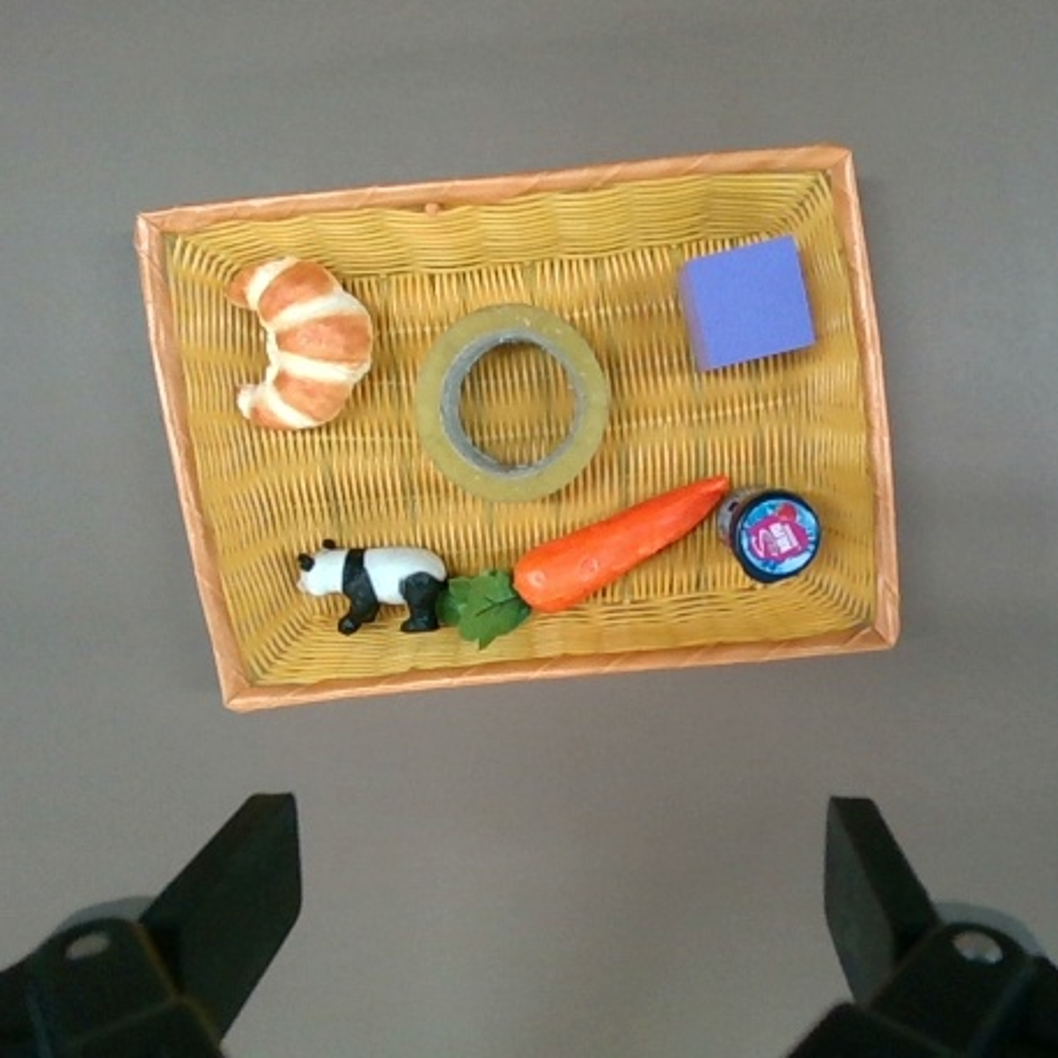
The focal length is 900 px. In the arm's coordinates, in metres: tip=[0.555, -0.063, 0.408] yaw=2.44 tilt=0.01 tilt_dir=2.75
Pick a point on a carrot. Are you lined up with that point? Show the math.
Carrot: pixel (572, 566)
Where the gripper would land: (595, 564)
Gap right in the image ~ -0.013 m
Gap up in the image ~ 0.000 m
Image right, in the arm's axes = (cos(yaw), sin(yaw)) = (cos(2.44), sin(2.44)) = (-0.764, 0.645)
Image up, in the arm's axes = (-sin(yaw), cos(yaw)) = (-0.645, -0.764)
Move = gap right * image right + gap up * image up = -0.013 * (-0.764, 0.645) + 0.000 * (-0.645, -0.764) = (0.010, -0.008) m
New position = tip + move = (0.555, -0.063) + (0.010, -0.008) = (0.565, -0.071) m
Length of the move = sqrt(0.010**2 + (-0.008)**2) = 0.013 m
Lined up (within 0.02 m)? 0.013 < 0.02, so yes
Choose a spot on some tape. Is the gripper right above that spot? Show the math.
Tape: pixel (496, 327)
Where the gripper would land: (595, 564)
Gap right in the image ~ -0.052 m
Gap up in the image ~ 0.138 m
Image right, in the arm's axes = (cos(yaw), sin(yaw)) = (cos(2.44), sin(2.44)) = (-0.764, 0.645)
Image up, in the arm's axes = (-sin(yaw), cos(yaw)) = (-0.645, -0.764)
Move = gap right * image right + gap up * image up = -0.052 * (-0.764, 0.645) + 0.138 * (-0.645, -0.764) = (-0.049, -0.139) m
New position = tip + move = (0.555, -0.063) + (-0.049, -0.139) = (0.506, -0.202) m
Length of the move = sqrt((-0.049)**2 + (-0.139)**2) = 0.147 m
Lined up (within 0.02 m)? 0.147 >= 0.02, so no
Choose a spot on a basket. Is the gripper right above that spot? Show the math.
Basket: pixel (589, 246)
Where the gripper would land: (595, 564)
Gap right in the image ~ 0.002 m
Gap up in the image ~ 0.190 m
Image right, in the arm's axes = (cos(yaw), sin(yaw)) = (cos(2.44), sin(2.44)) = (-0.764, 0.645)
Image up, in the arm's axes = (-sin(yaw), cos(yaw)) = (-0.645, -0.764)
Move = gap right * image right + gap up * image up = 0.002 * (-0.764, 0.645) + 0.190 * (-0.645, -0.764) = (-0.124, -0.144) m
New position = tip + move = (0.555, -0.063) + (-0.124, -0.144) = (0.431, -0.207) m
Length of the move = sqrt((-0.124)**2 + (-0.144)**2) = 0.190 m
Lined up (within 0.02 m)? 0.190 >= 0.02, so no
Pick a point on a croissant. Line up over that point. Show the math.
Croissant: pixel (320, 329)
Where the gripper would land: (595, 564)
Gap right in the image ~ -0.150 m
Gap up in the image ~ 0.139 m
Image right, in the arm's axes = (cos(yaw), sin(yaw)) = (cos(2.44), sin(2.44)) = (-0.764, 0.645)
Image up, in the arm's axes = (-sin(yaw), cos(yaw)) = (-0.645, -0.764)
Move = gap right * image right + gap up * image up = -0.150 * (-0.764, 0.645) + 0.139 * (-0.645, -0.764) = (0.025, -0.203) m
New position = tip + move = (0.555, -0.063) + (0.025, -0.203) = (0.580, -0.266) m
Length of the move = sqrt(0.025**2 + (-0.203)**2) = 0.205 m
Lined up already (within 0.02 m)? 0.205 >= 0.02, so no
